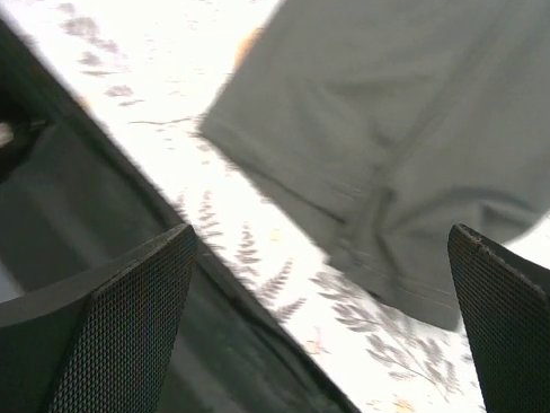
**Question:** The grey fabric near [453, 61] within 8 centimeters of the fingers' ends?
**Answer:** no

